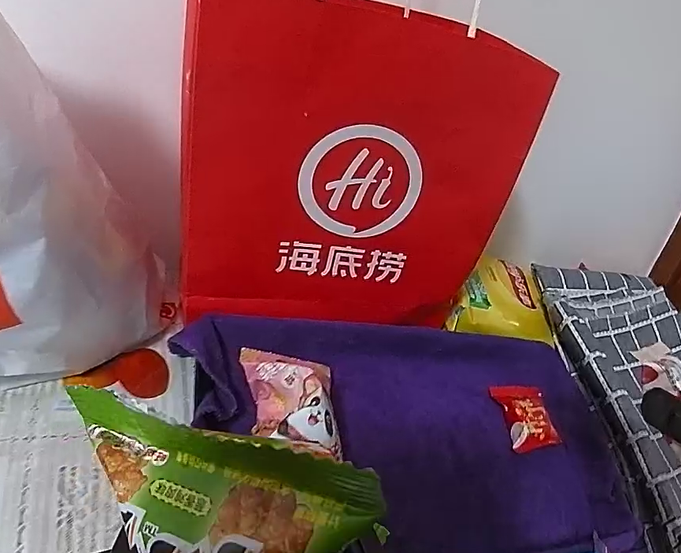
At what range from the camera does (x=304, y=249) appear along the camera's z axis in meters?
0.341

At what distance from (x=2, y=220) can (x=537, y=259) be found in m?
0.561

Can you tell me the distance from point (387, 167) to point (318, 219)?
0.192ft

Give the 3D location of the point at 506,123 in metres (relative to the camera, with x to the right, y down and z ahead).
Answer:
(0.114, -0.107, 0.304)

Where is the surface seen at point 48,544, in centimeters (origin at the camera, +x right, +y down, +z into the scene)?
(-16.7, 15.0, 21.0)

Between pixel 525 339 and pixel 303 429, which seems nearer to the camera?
pixel 303 429

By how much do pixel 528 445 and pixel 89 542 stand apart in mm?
332

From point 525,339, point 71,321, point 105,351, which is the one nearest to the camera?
point 71,321

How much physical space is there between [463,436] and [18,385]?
1.133 ft

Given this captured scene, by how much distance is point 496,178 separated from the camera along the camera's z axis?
0.332 meters

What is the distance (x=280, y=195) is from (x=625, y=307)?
1.436 ft

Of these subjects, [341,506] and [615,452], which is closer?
[341,506]

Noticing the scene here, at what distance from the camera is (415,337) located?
1.307 ft

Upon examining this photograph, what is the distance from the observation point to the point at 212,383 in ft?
1.037

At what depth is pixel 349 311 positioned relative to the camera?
38.3cm

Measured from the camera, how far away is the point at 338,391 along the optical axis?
1.198 feet

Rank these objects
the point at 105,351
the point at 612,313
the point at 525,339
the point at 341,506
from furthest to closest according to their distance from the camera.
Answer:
the point at 612,313 > the point at 525,339 > the point at 105,351 > the point at 341,506

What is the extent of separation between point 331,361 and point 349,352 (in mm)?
17

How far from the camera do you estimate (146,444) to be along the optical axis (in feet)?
0.279

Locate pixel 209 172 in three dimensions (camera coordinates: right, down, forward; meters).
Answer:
(-0.078, -0.066, 0.288)

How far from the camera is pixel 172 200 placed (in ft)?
1.334

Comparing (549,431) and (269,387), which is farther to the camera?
(549,431)

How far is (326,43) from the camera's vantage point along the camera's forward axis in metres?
0.254
